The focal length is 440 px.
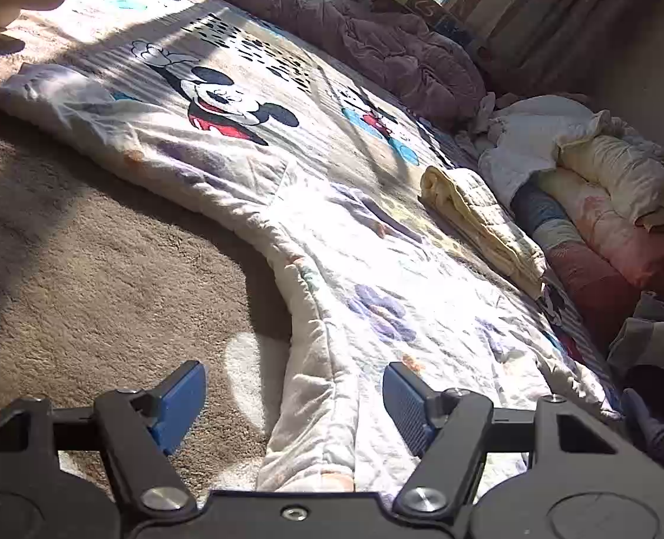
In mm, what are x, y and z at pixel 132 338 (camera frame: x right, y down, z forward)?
(-95, 33, 194)

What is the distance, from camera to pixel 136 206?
0.843 feet

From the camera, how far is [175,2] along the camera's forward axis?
2.608ft

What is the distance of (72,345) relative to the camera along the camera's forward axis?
170 mm

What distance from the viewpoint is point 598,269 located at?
0.814 metres

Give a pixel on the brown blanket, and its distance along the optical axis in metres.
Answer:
[29, 255], 0.182 metres

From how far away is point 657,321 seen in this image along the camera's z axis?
25.95 inches

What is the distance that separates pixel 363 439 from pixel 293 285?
10.2cm

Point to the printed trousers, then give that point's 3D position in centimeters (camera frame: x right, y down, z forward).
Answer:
(323, 220), at (-0.7, -4.1, 36.3)

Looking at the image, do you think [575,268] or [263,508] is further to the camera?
[575,268]

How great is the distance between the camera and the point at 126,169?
258 mm

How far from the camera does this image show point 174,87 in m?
0.433

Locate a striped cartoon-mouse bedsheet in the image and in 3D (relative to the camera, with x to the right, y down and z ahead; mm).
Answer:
[235,96], at (-118, -216, 509)

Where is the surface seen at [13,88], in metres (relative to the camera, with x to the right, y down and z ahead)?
(-0.218, -0.127, 0.225)

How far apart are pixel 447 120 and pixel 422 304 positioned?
49.62 inches

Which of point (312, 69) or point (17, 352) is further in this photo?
point (312, 69)

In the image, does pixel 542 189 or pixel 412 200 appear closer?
pixel 412 200

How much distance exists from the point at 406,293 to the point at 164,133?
22.7 centimetres

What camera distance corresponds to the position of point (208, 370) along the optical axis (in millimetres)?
210

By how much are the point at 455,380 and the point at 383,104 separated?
1019mm
